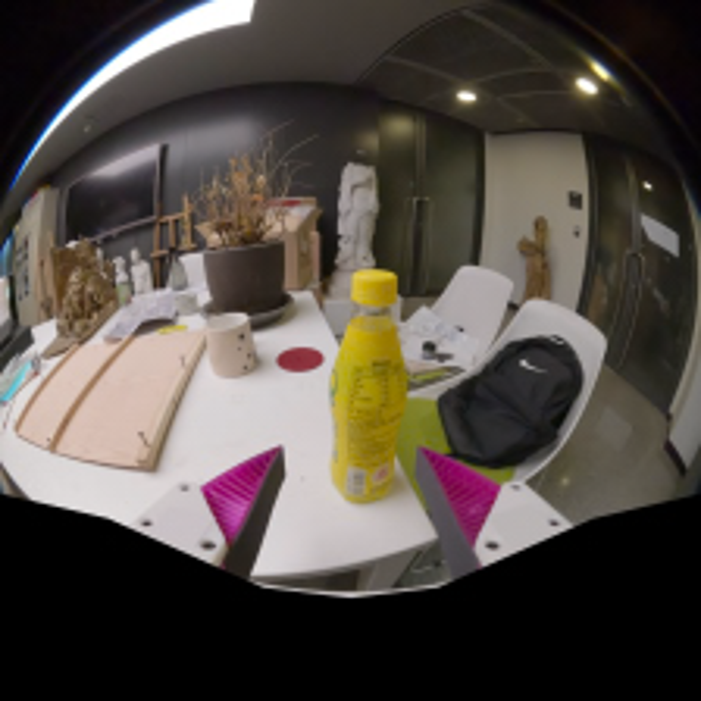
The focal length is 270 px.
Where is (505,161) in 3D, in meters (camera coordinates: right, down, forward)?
(2.195, -2.679, 2.682)

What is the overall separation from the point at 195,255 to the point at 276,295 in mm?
1617

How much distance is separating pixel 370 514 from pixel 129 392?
47.0 centimetres

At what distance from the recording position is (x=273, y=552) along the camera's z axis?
194mm

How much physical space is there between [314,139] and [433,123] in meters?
1.70

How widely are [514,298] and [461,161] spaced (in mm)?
2085

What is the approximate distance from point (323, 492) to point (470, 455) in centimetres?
52.8

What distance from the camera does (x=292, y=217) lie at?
847 millimetres

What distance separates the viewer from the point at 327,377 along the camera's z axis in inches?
18.69

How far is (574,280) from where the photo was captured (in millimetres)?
2303

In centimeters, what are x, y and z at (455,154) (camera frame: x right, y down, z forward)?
(143.1, -267.1, 282.8)

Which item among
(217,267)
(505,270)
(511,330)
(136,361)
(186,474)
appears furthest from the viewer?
(505,270)

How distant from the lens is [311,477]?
0.28 metres

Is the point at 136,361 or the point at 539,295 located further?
the point at 539,295

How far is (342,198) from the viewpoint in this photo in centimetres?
218.1

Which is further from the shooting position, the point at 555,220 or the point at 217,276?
the point at 555,220

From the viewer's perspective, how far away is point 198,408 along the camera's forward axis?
0.38 m

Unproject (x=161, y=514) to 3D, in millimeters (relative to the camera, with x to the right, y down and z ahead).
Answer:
(-70, 61, 67)

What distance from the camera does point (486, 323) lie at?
112.0cm

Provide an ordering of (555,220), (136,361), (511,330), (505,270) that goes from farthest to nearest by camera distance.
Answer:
(505,270), (555,220), (511,330), (136,361)

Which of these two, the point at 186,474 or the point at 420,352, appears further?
the point at 420,352

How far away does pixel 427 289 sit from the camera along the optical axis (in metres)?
3.64

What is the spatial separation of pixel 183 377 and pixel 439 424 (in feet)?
2.33
